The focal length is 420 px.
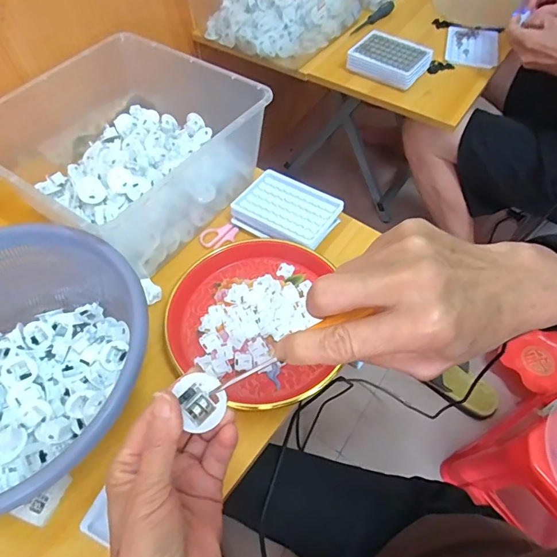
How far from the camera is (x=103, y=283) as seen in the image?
1.629ft

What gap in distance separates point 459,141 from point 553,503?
2.089ft

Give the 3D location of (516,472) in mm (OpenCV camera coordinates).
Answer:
(375, 305, 664)

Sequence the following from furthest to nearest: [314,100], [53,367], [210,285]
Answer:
[314,100] → [210,285] → [53,367]

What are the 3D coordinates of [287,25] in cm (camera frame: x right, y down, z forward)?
(1.8, -50.8, 84.8)

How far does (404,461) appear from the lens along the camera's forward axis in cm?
90.5

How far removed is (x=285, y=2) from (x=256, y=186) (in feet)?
1.580

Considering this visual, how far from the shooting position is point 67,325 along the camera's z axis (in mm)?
502

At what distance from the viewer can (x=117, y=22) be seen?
0.774 m

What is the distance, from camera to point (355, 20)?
0.880 m

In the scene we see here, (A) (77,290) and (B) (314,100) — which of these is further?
(B) (314,100)

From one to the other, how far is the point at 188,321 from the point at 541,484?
57.9 cm

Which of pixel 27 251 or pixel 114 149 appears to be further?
pixel 114 149

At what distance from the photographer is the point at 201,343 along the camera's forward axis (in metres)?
0.500

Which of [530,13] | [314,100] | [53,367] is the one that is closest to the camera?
[53,367]

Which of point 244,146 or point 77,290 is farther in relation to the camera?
point 244,146

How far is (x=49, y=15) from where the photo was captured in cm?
66.7

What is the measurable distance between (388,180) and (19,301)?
1.028 m

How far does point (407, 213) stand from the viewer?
118.2 cm

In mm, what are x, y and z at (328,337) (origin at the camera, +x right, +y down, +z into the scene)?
(24, 28, 202)

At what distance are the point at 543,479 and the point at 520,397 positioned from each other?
0.362 meters

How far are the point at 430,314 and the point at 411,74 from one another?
2.319 ft

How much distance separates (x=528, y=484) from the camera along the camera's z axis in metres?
0.654
